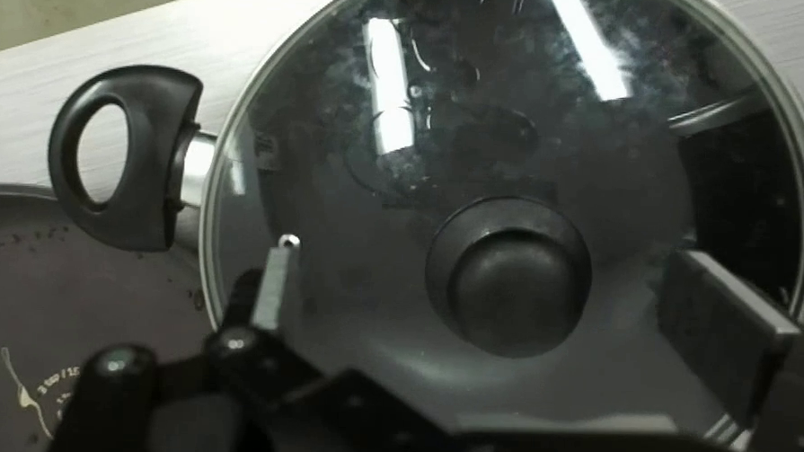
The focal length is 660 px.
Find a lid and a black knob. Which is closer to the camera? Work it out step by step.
Lid: at (518, 126), depth ≈ 24.6 cm
Black knob: at (507, 265), depth ≈ 22.3 cm
Compare the depths: 22.3 < 24.6
Closer to the camera: black knob
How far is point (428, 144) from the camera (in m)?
0.251
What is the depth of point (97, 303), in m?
0.418
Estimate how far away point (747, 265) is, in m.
0.253
